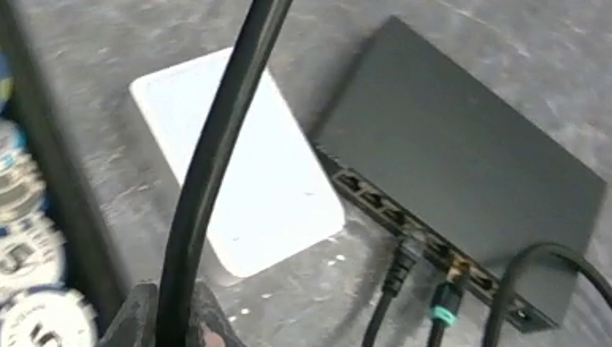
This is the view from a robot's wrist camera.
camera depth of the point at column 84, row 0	33.6 cm.
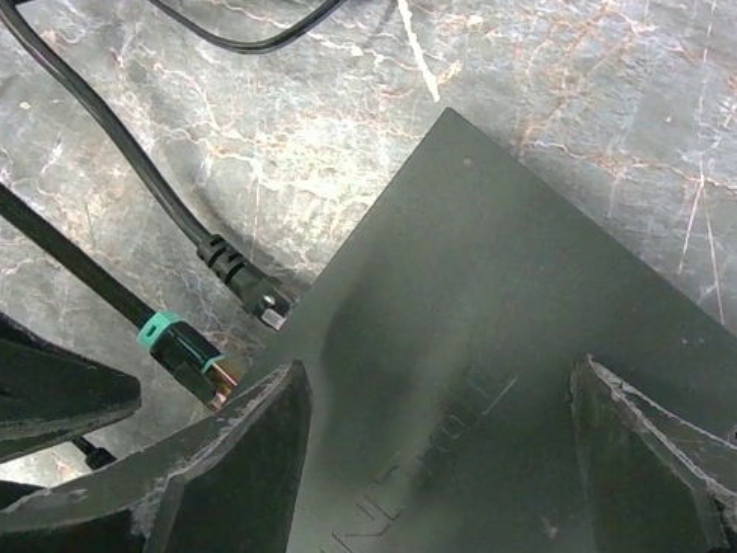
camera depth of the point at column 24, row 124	23.0 cm.
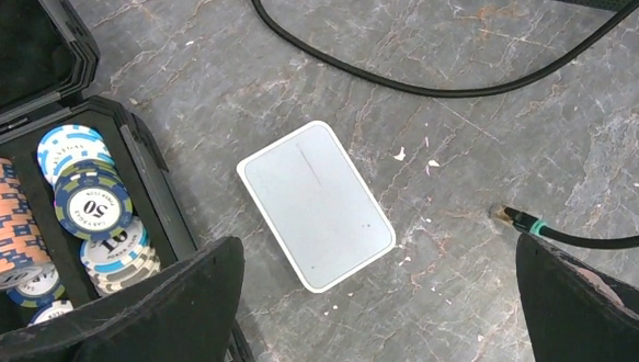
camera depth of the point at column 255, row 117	35.9 cm.
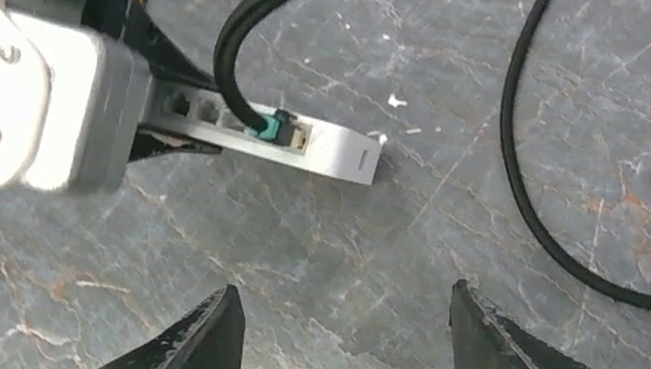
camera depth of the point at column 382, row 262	31.4 cm.
